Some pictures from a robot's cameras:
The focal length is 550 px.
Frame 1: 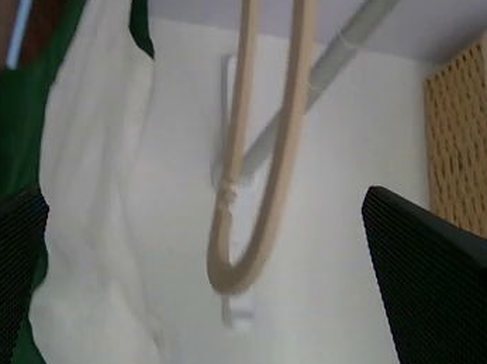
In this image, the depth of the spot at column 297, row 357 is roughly sixty-six centimetres.
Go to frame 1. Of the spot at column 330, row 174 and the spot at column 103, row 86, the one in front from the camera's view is the spot at column 103, row 86.
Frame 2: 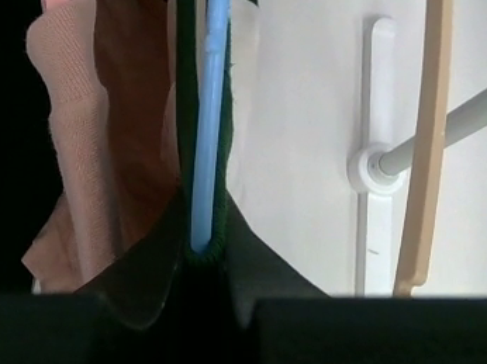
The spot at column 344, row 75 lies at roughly sixty-four centimetres from the camera.
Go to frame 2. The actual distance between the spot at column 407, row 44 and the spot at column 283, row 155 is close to twenty-two centimetres.
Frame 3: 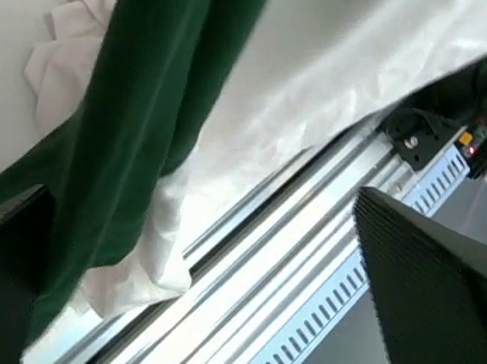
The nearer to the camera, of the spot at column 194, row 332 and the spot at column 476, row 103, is the spot at column 194, row 332.
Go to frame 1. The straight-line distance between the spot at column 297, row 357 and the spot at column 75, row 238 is thirty-three centimetres.
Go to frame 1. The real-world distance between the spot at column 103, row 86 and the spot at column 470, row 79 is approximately fifty-five centimetres.
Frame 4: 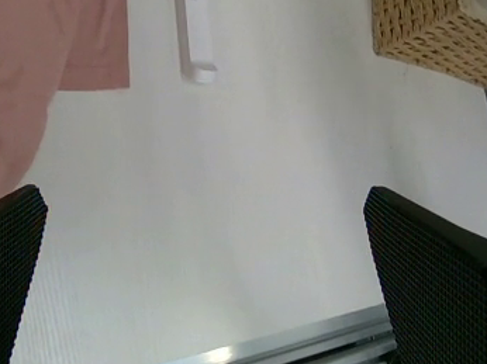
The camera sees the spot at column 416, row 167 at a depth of seventy-six centimetres.
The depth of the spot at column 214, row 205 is fifty-eight centimetres.
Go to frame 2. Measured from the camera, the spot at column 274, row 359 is three centimetres away.
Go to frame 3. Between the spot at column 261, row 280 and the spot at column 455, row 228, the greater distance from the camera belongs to the spot at column 455, row 228.
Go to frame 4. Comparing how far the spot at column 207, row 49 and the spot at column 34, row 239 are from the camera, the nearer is the spot at column 34, row 239.
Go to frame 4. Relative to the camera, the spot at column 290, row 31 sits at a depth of sixty-eight centimetres.
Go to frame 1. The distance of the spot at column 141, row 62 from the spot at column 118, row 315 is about twenty-seven centimetres.
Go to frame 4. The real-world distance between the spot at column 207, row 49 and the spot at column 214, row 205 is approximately seventeen centimetres.
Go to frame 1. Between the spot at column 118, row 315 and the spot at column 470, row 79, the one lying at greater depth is the spot at column 470, row 79.
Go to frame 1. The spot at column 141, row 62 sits sixty centimetres from the camera.
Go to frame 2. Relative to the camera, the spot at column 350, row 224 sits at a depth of sixty centimetres.
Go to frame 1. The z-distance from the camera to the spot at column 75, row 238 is forty-six centimetres.
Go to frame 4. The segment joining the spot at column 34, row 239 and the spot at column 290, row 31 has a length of fifty-nine centimetres.
